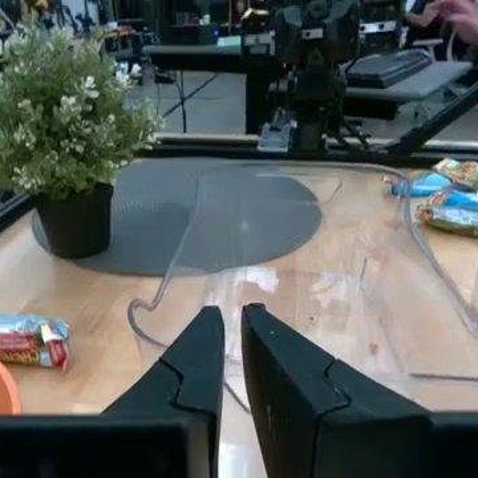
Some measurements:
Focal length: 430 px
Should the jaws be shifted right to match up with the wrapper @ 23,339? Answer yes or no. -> no
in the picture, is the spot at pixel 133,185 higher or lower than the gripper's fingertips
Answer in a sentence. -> The spot at pixel 133,185 is higher in the picture.
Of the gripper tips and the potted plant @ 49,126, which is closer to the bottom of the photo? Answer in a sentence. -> The gripper tips are closer to the bottom edge than the potted plant @ 49,126.
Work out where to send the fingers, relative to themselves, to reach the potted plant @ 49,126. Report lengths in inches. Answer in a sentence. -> The three-part move needed to put the fingertips on the potted plant @ 49,126 is 5.1 inches to the left, 1.0 inches up and 11.1 inches forward.
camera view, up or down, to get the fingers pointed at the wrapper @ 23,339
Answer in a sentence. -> In image space, the end effector points at the wrapper @ 23,339 after moving down.
